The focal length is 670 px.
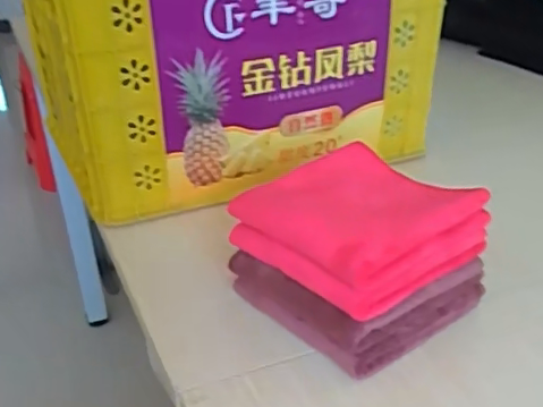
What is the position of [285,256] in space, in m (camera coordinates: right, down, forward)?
(0.011, 0.045, 0.560)

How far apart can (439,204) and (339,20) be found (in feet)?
1.057

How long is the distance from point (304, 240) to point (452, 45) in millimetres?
932

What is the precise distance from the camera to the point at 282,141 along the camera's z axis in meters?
0.820

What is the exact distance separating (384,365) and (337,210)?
0.444ft

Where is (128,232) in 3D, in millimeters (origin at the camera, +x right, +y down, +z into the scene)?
(-165, 35, 775)

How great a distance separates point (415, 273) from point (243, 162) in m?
0.330

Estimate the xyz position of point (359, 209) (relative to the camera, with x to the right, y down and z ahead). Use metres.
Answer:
(0.075, 0.005, 0.567)

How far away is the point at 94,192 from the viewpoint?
758 mm

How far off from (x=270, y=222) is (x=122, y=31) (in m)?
0.266

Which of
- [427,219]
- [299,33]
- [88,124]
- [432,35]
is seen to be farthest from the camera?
[432,35]

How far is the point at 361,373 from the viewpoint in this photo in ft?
1.747

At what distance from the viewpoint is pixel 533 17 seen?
49.60 inches

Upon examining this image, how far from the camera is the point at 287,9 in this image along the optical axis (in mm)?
757

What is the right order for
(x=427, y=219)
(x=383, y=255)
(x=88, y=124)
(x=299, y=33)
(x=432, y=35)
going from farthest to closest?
(x=432, y=35) > (x=299, y=33) > (x=88, y=124) > (x=427, y=219) > (x=383, y=255)

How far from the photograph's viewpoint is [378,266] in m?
0.487

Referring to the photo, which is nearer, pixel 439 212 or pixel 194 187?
pixel 439 212

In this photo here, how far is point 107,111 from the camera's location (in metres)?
0.710

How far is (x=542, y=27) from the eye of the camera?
1.255 metres

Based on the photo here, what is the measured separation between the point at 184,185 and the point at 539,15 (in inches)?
31.56

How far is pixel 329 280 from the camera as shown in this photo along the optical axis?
520 millimetres

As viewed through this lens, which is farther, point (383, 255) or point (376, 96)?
point (376, 96)

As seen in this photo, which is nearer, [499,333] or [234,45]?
[499,333]
